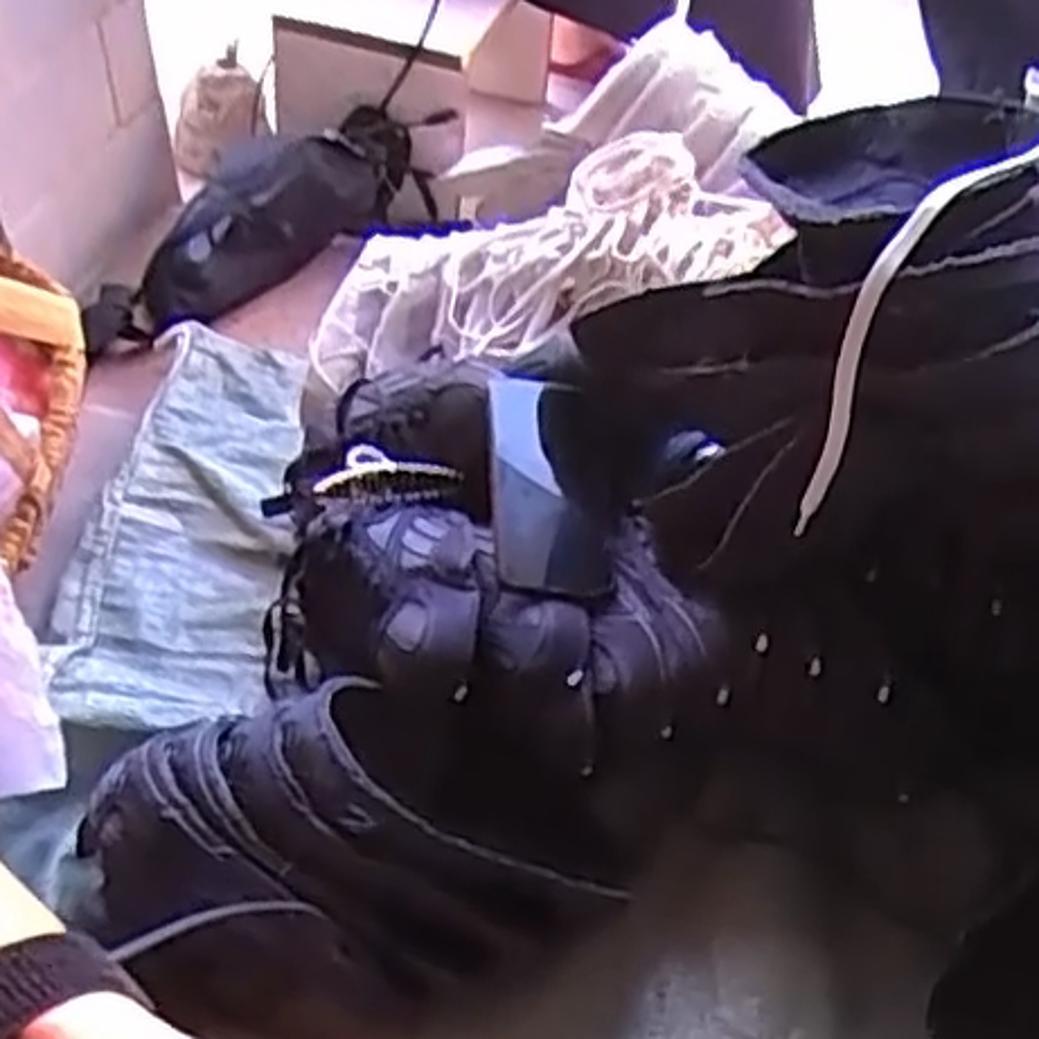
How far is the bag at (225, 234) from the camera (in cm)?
125.9
